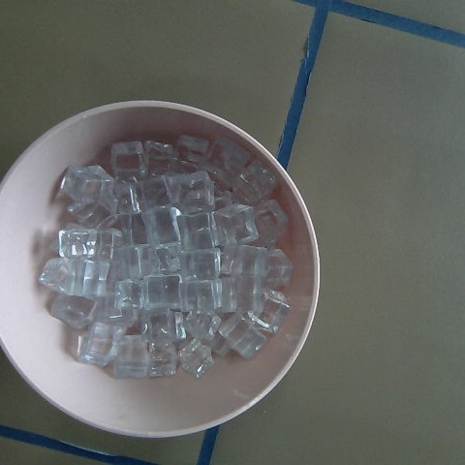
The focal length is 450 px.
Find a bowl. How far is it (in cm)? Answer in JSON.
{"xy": [172, 406], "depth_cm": 30.4}
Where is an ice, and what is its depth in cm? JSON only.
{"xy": [72, 309], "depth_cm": 30.9}
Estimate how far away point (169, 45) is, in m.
0.35
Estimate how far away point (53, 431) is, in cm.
37.5
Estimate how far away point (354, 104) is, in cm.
35.2
